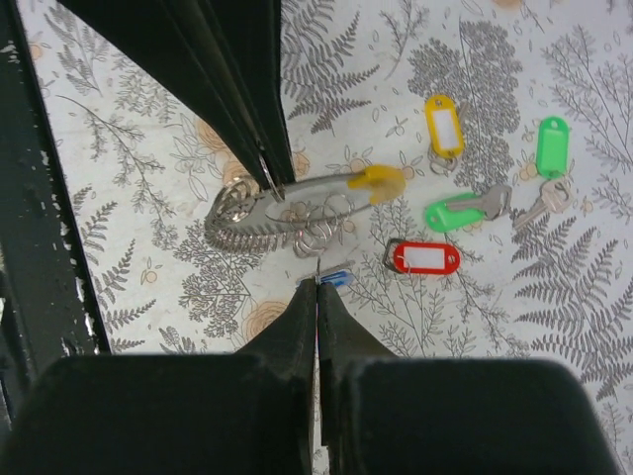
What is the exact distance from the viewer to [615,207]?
29.0 cm

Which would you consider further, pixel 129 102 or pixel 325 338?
pixel 129 102

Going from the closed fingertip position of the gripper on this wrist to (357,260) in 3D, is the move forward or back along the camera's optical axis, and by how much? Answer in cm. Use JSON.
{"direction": "forward", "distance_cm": 12.2}

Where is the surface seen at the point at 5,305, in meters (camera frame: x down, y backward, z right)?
(0.041, -0.250, -0.205)

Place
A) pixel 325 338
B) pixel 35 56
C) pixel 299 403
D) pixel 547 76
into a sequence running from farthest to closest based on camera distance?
pixel 547 76, pixel 35 56, pixel 325 338, pixel 299 403

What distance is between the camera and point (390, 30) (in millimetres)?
283

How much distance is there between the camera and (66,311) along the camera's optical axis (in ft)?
0.830

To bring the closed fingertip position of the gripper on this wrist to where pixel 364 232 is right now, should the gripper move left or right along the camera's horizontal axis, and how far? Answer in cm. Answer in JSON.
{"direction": "right", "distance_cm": 3.2}

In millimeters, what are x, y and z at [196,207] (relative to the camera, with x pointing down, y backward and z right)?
(-24, -265, -85)

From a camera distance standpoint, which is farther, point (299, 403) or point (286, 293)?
point (286, 293)

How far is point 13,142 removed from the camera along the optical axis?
25.6 centimetres

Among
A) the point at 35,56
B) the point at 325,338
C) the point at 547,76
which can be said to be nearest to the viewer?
the point at 325,338

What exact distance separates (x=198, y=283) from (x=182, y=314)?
0.023 m

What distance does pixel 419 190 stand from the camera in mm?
278

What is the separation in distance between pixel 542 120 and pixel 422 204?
115 millimetres

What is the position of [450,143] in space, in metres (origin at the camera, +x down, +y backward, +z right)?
(-0.070, -0.276, 0.093)

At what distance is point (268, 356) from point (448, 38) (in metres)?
0.293

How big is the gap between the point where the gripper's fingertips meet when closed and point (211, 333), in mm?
140

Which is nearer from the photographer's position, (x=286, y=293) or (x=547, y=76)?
(x=286, y=293)

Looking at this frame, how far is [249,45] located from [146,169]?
0.196 m

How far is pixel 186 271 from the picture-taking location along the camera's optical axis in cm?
26.2

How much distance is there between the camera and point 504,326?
27.8 centimetres

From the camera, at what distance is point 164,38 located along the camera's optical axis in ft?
0.290

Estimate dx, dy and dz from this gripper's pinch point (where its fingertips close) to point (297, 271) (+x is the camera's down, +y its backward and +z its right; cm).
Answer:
(0.2, -11.9, -1.5)

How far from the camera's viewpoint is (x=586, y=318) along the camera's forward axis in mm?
283

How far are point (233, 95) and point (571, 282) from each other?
284 millimetres

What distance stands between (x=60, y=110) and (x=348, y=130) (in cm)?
19.8
